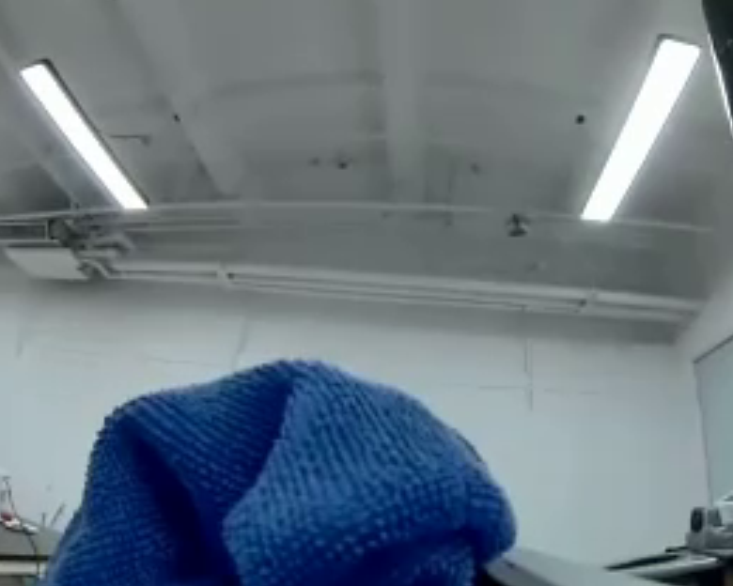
Question: Depth estimate for point 427,347, please.
(A) 1.80 m
(B) 3.43 m
(C) 0.95 m
(D) 0.50 m
Answer: (B)

Question: Between point 43,347 and point 359,23, what's the distance?
(A) 4.12 m
(B) 2.89 m
Answer: (A)

Question: How far into the scene is point 359,23, counting from the camera?
(A) 2.50 m
(B) 7.75 m
(C) 4.40 m
Answer: (A)

Question: What depth would a depth sensor at the camera report for point 717,145?
(A) 0.90 m
(B) 3.92 m
(C) 1.47 m
(D) 2.40 m
Answer: (D)

Question: Need to know if point 601,271 is further from the camera than point 43,347.
(A) Yes
(B) No
Answer: (B)

Question: When you look at this photo, can you tell me which of the two, point 52,178 or point 384,91, is positioned farther away from the camera that took it?
(A) point 384,91
(B) point 52,178
Answer: (B)

Question: How far is point 427,347 located from point 52,178?
(A) 5.89 m
(B) 3.76 m
(C) 9.23 m
Answer: (B)

